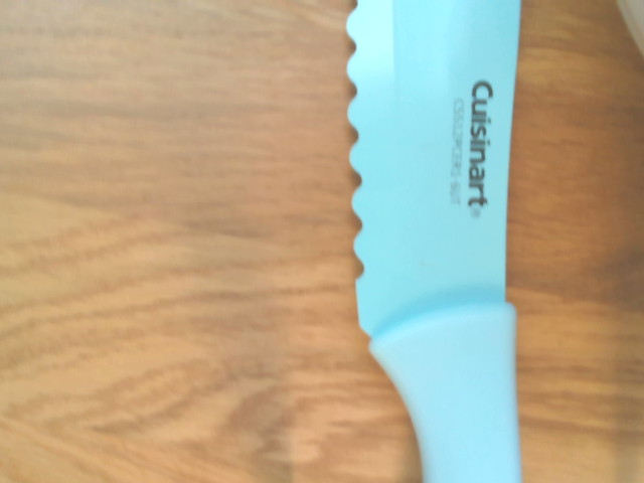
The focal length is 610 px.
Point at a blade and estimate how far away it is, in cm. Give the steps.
Location: (433, 67)
Opposite edges: (354, 168), (508, 168)
Span in the image = 508 - 354 = 154 px
Real span ~ 3.6 cm
Distance = focal length * real span / span in the image = 610 * 3.6 / 154 = 14.3 cm
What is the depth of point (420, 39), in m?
0.141
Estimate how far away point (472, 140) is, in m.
0.141
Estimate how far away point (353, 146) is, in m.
0.142
